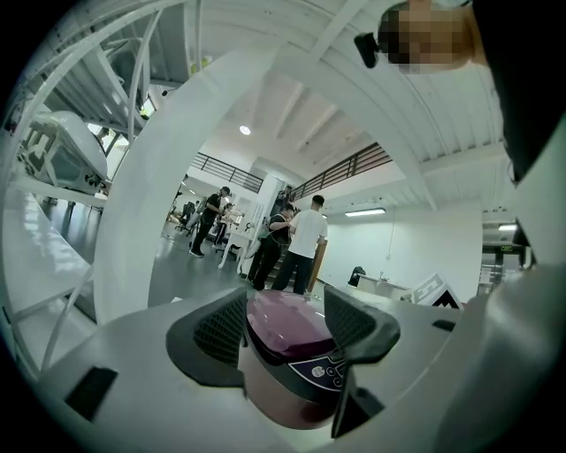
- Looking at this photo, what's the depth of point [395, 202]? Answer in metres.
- Approximately 2.651 m.
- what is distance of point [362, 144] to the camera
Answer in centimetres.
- Somewhere near 472.8 cm.
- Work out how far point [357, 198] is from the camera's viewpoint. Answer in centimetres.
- Approximately 294.9 cm.
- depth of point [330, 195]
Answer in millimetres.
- Estimated at 3428 mm.
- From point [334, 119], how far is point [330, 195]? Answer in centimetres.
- Roughly 366.4 cm.
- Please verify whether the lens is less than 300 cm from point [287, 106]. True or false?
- False
